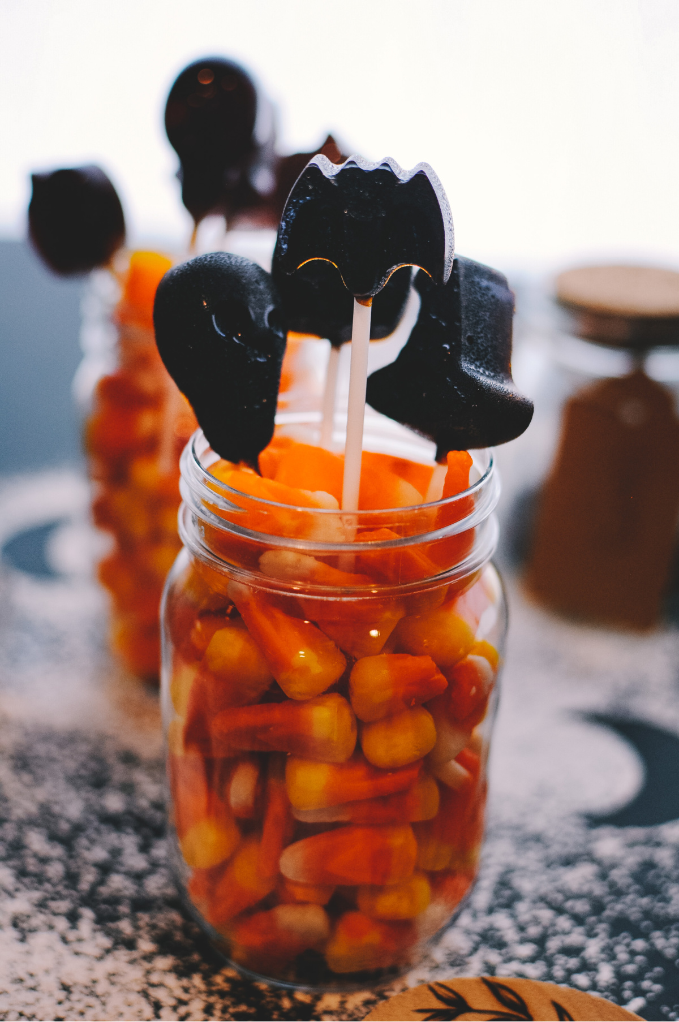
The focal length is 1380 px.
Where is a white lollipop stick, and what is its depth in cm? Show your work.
Position in the image: (356, 405)
Endpoints: (349, 509), (362, 305)
Apparent size = √((362 - 349)² + (509 - 305)²) = 204 px
True size ≈ 4.5 cm
Distance = focal length × true size / apparent size = 1380 × 4.5 / 204 = 30.4 cm
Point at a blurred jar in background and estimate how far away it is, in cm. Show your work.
Position in the image: (131, 454)
Endpoints: (125, 258), (140, 675)
Apparent size = √((140 - 125)² + (675 - 258)²) = 417 px
True size ≈ 12.9 cm
Distance = focal length × true size / apparent size = 1380 × 12.9 / 417 = 42.7 cm
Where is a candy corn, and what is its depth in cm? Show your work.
Position in the image: (287, 729)
Endpoints: (210, 731), (355, 727)
Apparent size = √((355 - 210)² + (731 - 727)²) = 145 px
True size ≈ 3.2 cm
Distance = focal length × true size / apparent size = 1380 × 3.2 / 145 = 30.5 cm
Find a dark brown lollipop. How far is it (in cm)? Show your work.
Position in the image: (223, 349)
Endpoints: (205, 257), (254, 467)
Apparent size = √((254 - 205)² + (467 - 257)²) = 216 px
True size ≈ 4.7 cm
Distance = focal length × true size / apparent size = 1380 × 4.7 / 216 = 30.0 cm
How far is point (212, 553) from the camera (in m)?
0.324
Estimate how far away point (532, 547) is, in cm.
49.7
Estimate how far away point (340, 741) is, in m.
0.305
